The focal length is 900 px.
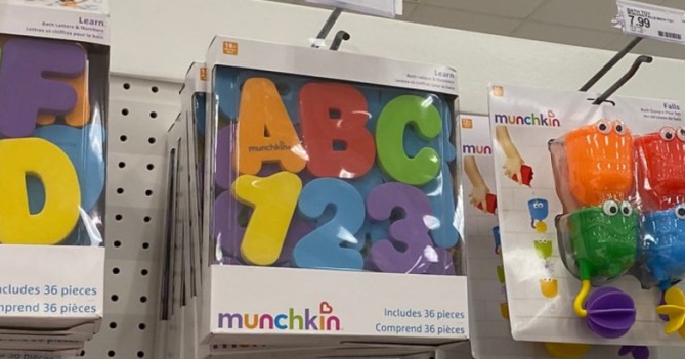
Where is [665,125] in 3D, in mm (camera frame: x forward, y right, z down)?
(1057, 368, -62)

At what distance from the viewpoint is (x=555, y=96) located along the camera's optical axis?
103 cm

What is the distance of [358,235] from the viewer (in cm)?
78

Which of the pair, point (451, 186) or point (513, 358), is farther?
point (513, 358)

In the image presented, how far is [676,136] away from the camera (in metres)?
0.99

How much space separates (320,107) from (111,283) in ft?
1.03

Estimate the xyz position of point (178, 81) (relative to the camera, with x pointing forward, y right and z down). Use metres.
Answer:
(1.02, -0.19, -0.11)

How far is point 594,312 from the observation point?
0.92 meters

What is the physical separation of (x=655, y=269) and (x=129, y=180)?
56 cm

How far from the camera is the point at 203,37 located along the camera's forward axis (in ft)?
3.40

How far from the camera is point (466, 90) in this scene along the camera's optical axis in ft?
3.76

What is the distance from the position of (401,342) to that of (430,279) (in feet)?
0.20

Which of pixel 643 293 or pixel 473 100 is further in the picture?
pixel 473 100

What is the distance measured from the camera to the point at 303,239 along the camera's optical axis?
0.76 m

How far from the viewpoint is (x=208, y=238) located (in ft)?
2.44

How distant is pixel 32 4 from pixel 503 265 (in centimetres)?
54

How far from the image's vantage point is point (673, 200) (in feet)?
3.18

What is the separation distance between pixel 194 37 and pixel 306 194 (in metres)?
0.34

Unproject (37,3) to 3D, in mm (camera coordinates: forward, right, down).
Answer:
(764, -266, -154)

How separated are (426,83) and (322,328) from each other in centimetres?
27
